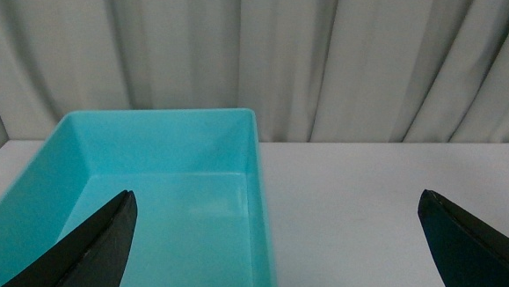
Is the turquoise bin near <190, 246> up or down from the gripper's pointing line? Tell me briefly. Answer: The gripper should go down.
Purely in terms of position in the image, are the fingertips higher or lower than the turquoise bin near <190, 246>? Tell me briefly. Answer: In the image, the fingertips appear higher than the turquoise bin near <190, 246>.
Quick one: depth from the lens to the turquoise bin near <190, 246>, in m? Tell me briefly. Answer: Approximately 0.392 metres.
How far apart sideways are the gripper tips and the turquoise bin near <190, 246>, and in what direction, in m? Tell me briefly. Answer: Roughly 0.065 metres to the left.
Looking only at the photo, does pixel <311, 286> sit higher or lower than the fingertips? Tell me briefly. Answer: Pixel <311, 286> is lower in the photo.
